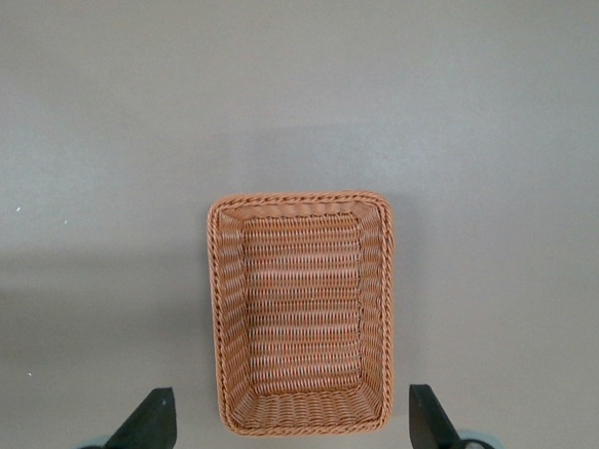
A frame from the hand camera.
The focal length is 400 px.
<question>Can you tell how far the basket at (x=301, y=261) is from the camera? Give it in centimetres.</question>
<answer>57.5 centimeters</answer>
